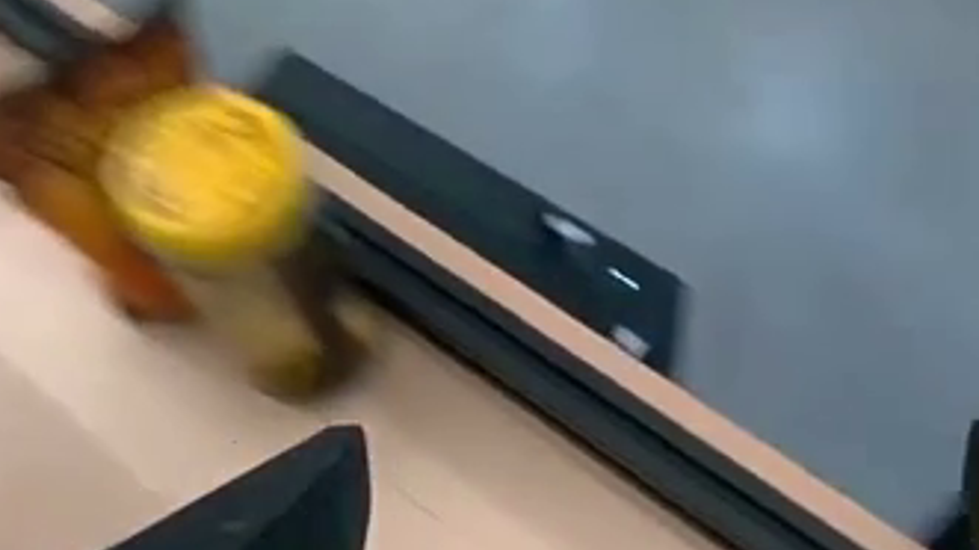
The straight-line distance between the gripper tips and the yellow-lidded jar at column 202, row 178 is 7in.
